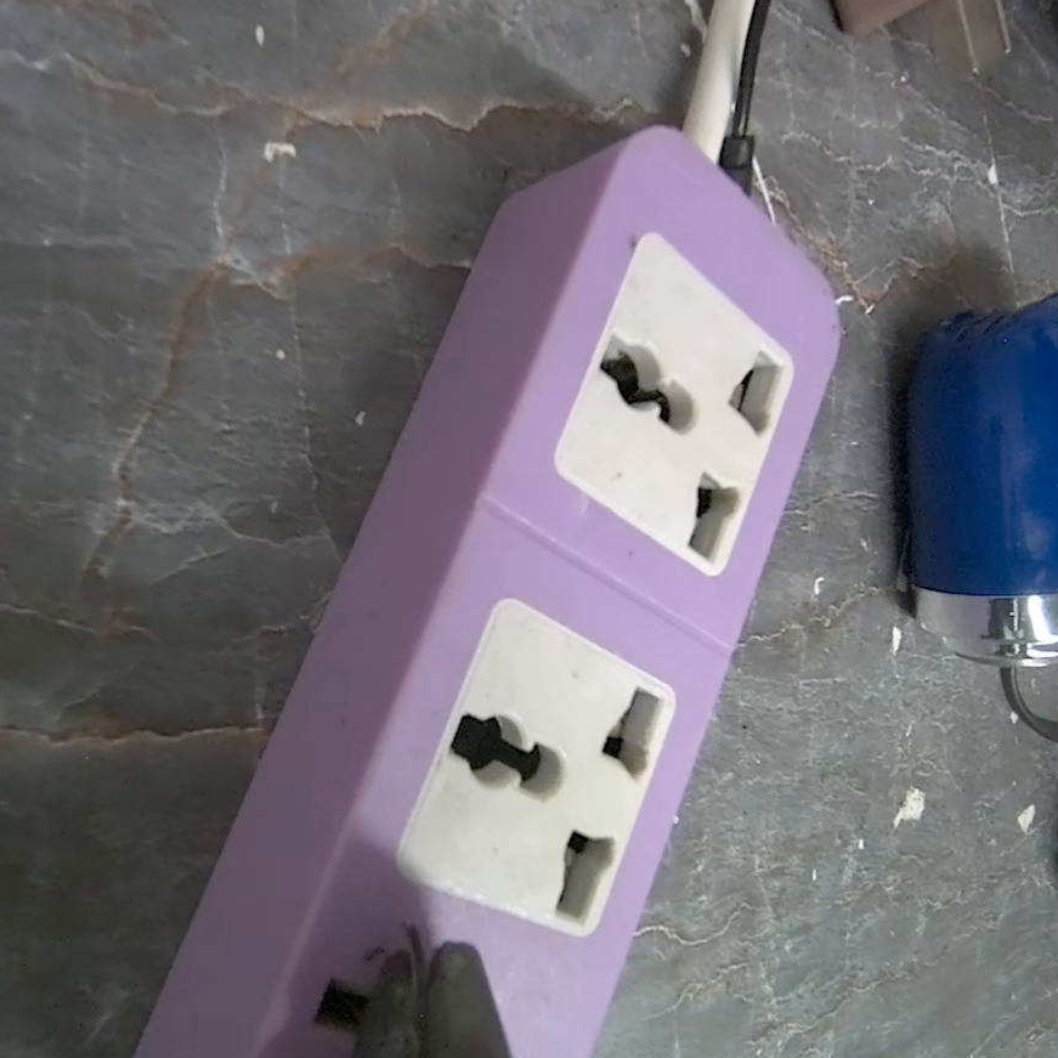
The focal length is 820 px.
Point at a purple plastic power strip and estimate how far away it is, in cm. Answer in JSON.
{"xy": [475, 532], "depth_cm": 9.8}
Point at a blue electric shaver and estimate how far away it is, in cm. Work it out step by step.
Pixel: (1034, 436)
Opposite edges: (1025, 308), (1040, 665)
Apparent size = sqrt((1040 - 1025)^2 + (665 - 308)^2) = 357 px
Real size: about 6.8 cm
Distance from the camera = focal length * real size / apparent size = 820 * 6.8 / 357 = 15.6 cm
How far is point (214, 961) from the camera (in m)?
0.105
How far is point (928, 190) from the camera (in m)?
0.184
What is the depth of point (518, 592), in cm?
10.1
